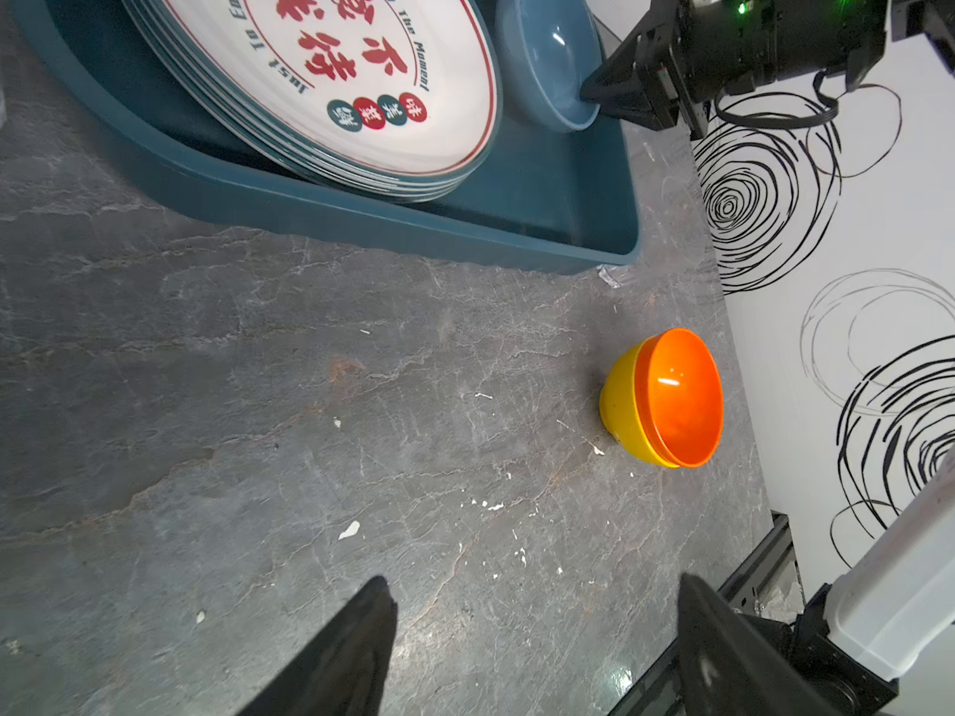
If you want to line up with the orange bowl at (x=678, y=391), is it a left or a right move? That's right.
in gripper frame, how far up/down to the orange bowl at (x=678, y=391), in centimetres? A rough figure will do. It's 11 centimetres down.
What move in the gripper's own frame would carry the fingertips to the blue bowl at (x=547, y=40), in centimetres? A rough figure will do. It's 1 centimetre right, 17 centimetres up and 37 centimetres forward.
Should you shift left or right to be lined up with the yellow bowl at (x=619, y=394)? Right, no doubt.
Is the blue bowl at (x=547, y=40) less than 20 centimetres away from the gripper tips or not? no
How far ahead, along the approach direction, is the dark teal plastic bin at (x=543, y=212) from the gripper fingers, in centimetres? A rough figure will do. About 33 centimetres, forward only.
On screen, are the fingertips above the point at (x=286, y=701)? Yes.
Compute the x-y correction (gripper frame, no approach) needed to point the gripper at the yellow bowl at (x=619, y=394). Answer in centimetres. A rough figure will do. It's 7 centimetres right and 9 centimetres down.
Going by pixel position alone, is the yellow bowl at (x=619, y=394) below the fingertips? No.
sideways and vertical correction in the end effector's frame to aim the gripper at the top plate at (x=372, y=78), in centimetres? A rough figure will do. To center the top plate at (x=372, y=78) on the tool axis, the gripper moves 10 centimetres left and 12 centimetres up.
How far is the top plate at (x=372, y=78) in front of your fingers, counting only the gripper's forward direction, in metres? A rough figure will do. The top plate at (x=372, y=78): 0.23 metres.
